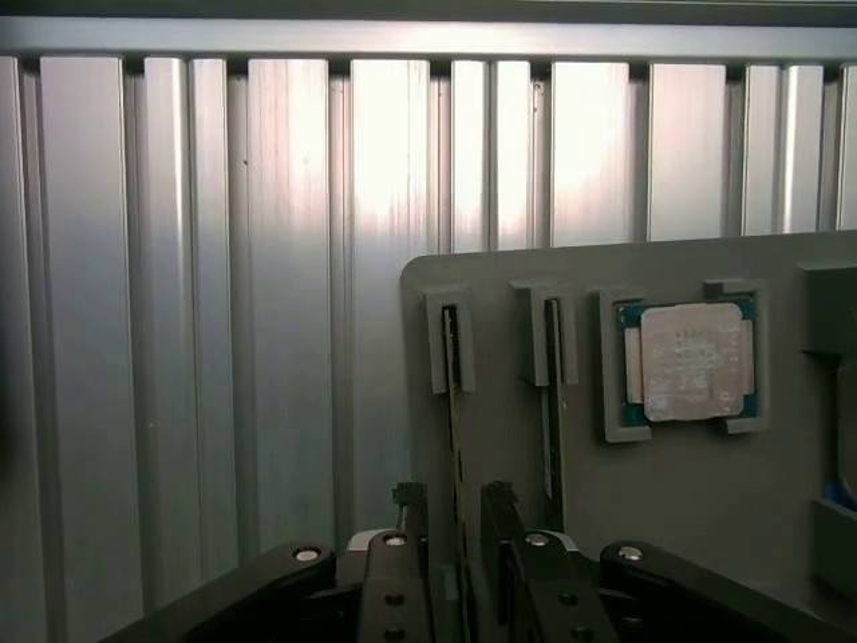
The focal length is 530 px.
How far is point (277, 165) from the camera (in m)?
0.208
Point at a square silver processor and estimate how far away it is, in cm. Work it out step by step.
Pixel: (694, 355)
Endpoints: (693, 305), (698, 418)
Size in the image = √((698 − 693)² + (418 − 305)²) = 113 px
Real size ≈ 4.3 cm
Distance from the camera = focal length × real size ÷ size in the image = 530 × 4.3 ÷ 113 = 20.2 cm
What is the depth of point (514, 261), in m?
0.206
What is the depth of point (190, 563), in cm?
21.4
